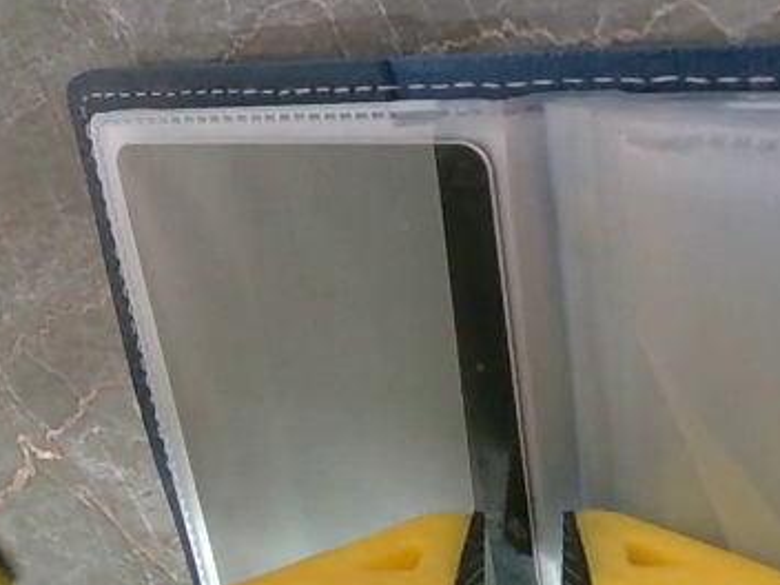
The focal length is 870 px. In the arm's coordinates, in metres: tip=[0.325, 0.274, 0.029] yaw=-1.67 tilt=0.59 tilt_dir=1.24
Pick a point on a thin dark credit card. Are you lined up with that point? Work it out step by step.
Thin dark credit card: at (479, 362)
Going straight down, the gripper lands at: (542, 529)
Error right in the picture ≈ -0.008 m
Error up in the picture ≈ 0.018 m
Picture right, in the arm's axes = (cos(yaw), sin(yaw)) = (cos(-1.67), sin(-1.67)) = (-0.099, -0.995)
Picture up, in the arm's axes = (-sin(yaw), cos(yaw)) = (0.995, -0.099)
Move = error right * picture right + error up * picture up = -0.008 * (-0.099, -0.995) + 0.018 * (0.995, -0.099) = (0.019, 0.006) m
Goal = tip + move = (0.325, 0.274) + (0.019, 0.006) = (0.344, 0.280) m
Length of the move = sqrt(0.019^2 + 0.006^2) = 0.01992 m
Lined up (within 0.02 m)? 0.01992 < 0.02, so yes
